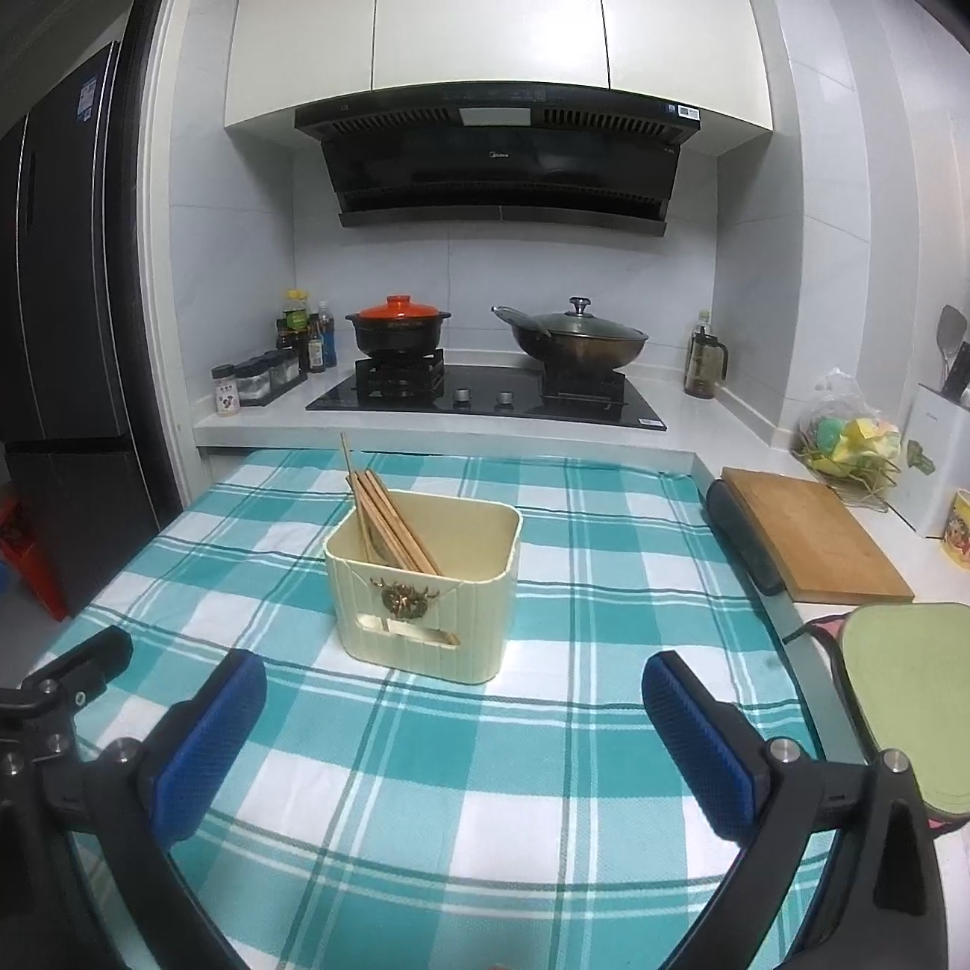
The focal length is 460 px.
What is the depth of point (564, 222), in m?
1.002
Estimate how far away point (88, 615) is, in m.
0.445
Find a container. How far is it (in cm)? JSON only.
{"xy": [445, 627], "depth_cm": 37.0}
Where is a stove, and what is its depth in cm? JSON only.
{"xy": [424, 385], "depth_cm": 101.1}
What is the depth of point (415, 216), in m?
1.038
